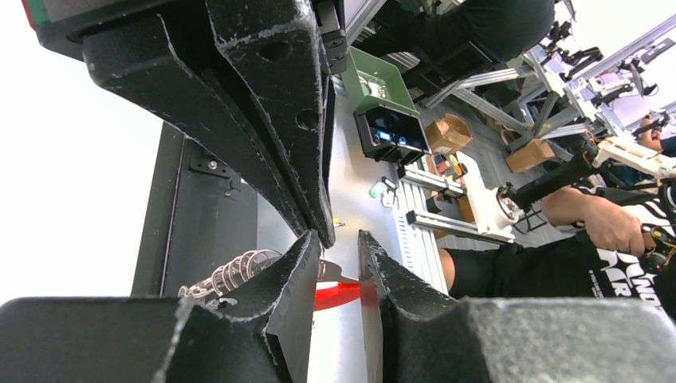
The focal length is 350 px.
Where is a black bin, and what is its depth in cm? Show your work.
Pixel: (381, 120)
Edge pixels: (380, 104), (401, 165)
Apparent span = sqrt((401 - 380)^2 + (165 - 104)^2) = 65 px
Physical span ≈ 16.1 cm
Distance from the camera = focal length * physical span / apparent span = 350 * 16.1 / 65 = 86.7 cm
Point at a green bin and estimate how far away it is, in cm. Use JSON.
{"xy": [374, 84], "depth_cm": 99.8}
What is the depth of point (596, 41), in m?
2.869
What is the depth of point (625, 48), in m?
2.702
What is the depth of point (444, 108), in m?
3.127
